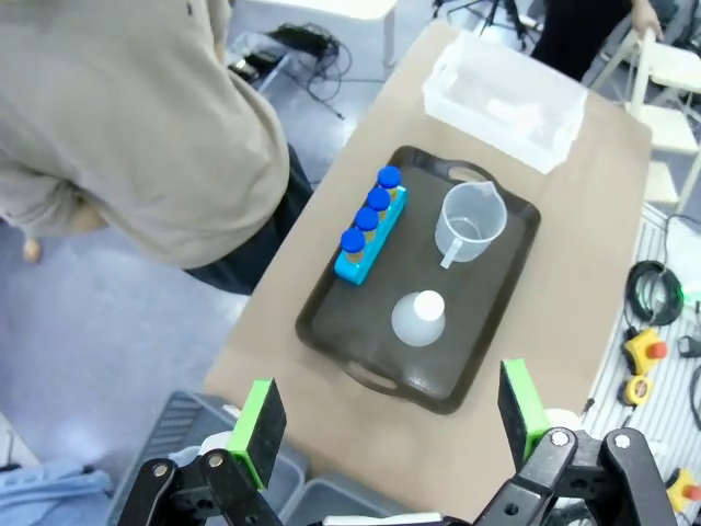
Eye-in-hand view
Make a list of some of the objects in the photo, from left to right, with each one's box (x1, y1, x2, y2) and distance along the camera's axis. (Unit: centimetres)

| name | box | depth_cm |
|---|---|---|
| gray plastic crate | [106, 391, 309, 526] | 56.7 |
| gray plastic crate | [279, 472, 412, 526] | 56.0 |
| dark brown tray | [296, 147, 540, 414] | 63.6 |
| blue tube rack | [334, 186, 409, 285] | 60.0 |
| white plastic bottle | [391, 290, 446, 347] | 49.9 |
| clear plastic bin | [423, 31, 587, 173] | 74.3 |
| black cable coil | [625, 260, 683, 327] | 74.4 |

